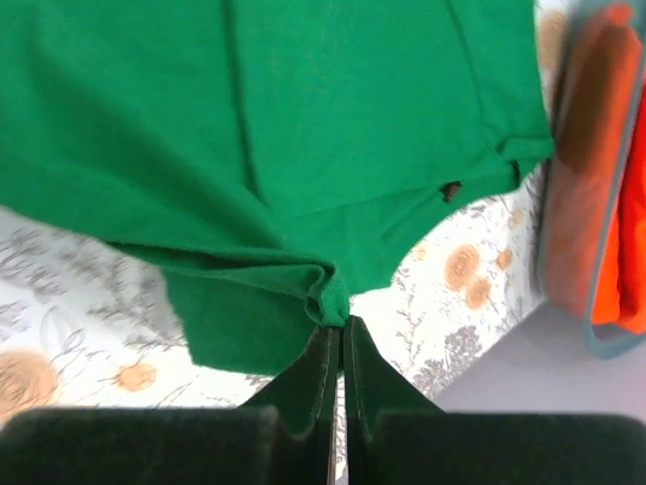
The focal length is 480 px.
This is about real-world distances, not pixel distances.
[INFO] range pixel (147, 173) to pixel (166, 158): 11 mm
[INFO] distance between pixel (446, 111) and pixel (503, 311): 213 mm
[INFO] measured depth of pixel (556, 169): 377 mm
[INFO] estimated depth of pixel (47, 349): 231 mm
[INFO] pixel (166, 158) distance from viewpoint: 217 mm
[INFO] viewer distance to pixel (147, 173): 216 mm
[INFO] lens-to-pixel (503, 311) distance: 432 mm
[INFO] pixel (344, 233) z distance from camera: 295 mm
